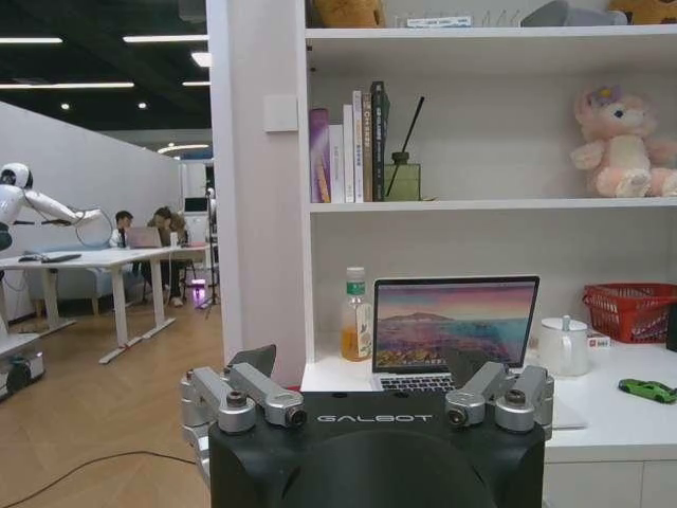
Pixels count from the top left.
Looking at this photo, is the point at column 86, row 164 or the point at column 447, row 285 farther from where the picture was taken? point at column 86, row 164
Which is the more distant of the point at column 149, row 191 and the point at column 599, row 435? point at column 149, row 191
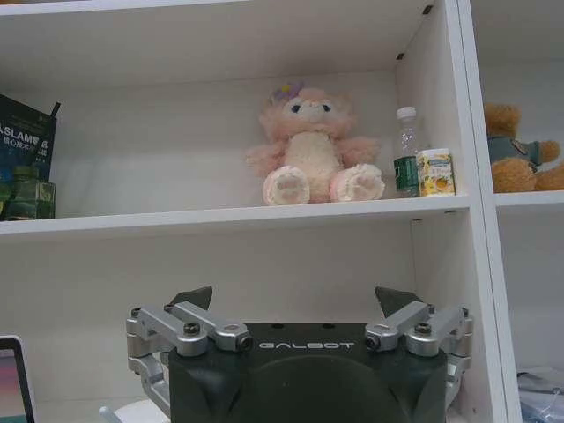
Looking at this photo, is the point at column 411, row 135 or the point at column 366, row 277 farther from where the picture was taken? point at column 366, row 277
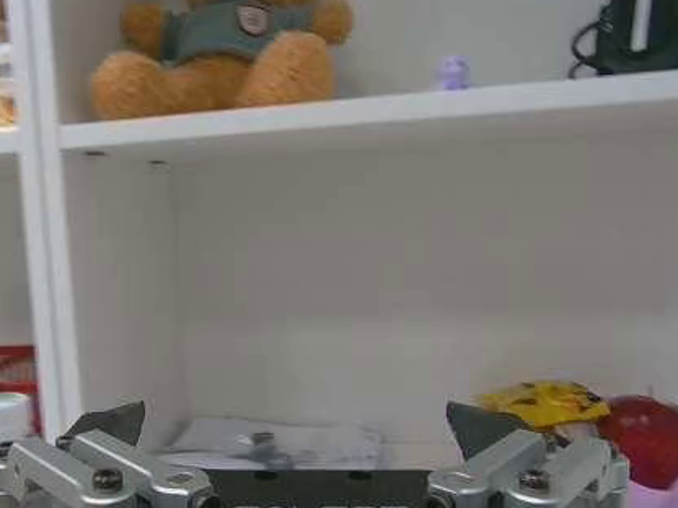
Looking at this photo, is the point at column 615, row 432 or the point at column 610, row 236 farther from where the picture was taken? point at column 610, row 236
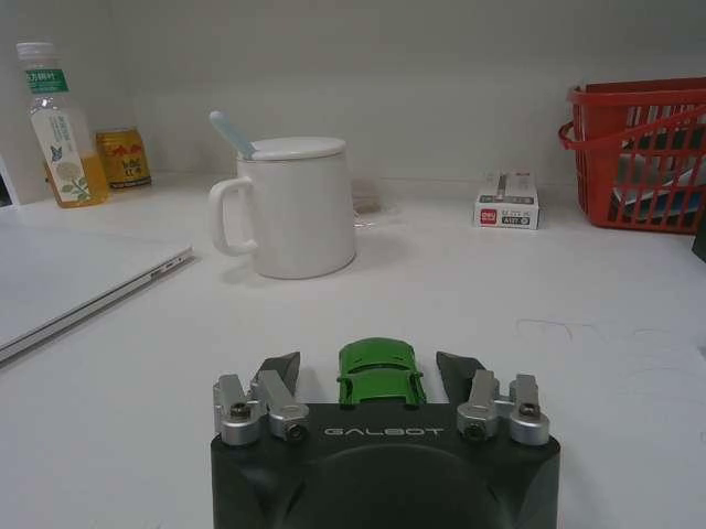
Looking at this photo, is the point at column 281, row 234 or the point at column 564, row 196 farther from where the picture was taken? point at column 564, row 196
